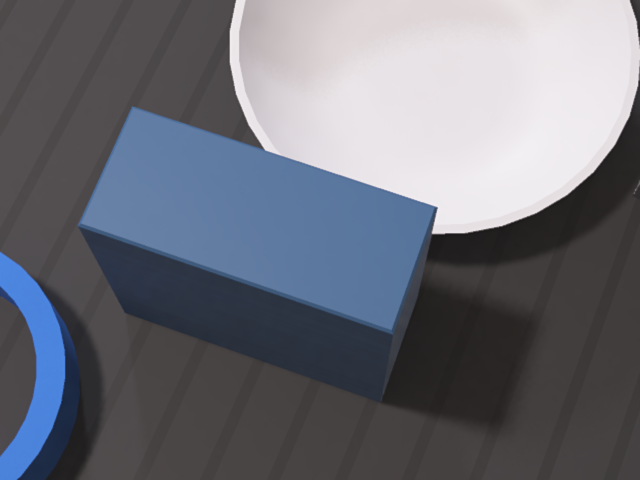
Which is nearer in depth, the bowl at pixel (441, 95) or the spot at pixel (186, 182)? The spot at pixel (186, 182).
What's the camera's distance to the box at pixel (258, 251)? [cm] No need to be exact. 33 centimeters.
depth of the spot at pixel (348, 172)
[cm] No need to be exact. 42 centimeters.
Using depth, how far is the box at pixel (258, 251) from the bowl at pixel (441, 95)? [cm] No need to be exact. 13 centimeters.
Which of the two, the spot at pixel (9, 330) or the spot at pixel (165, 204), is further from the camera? The spot at pixel (9, 330).
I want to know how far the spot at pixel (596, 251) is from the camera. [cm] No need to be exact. 42 centimeters.
